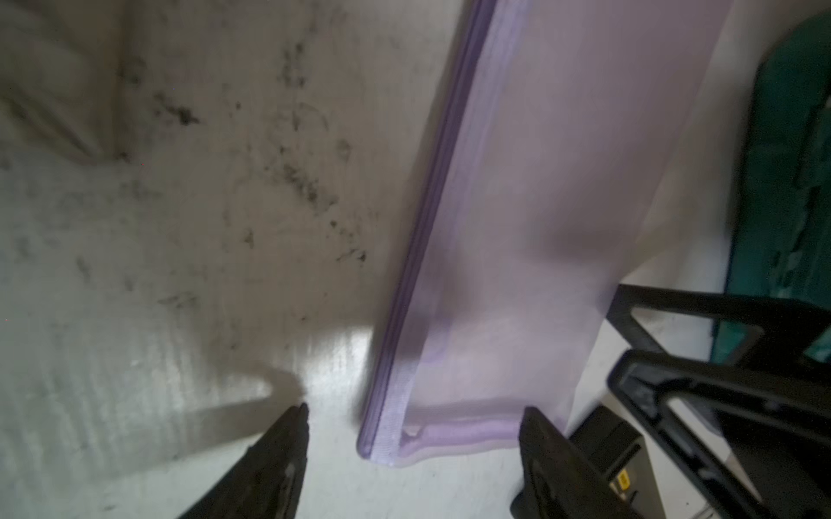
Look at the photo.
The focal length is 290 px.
Question: What's the horizontal offset of the purple pouch located at x=575, y=83 from the tool tip in this view? [millimetres] No need to be exact.
Answer: Approximately 56mm to the right.

Question: Would the purple pouch located at x=575, y=83 remain out ahead of the end effector after it moves 30mm forward? (Y/N)
Answer: Y

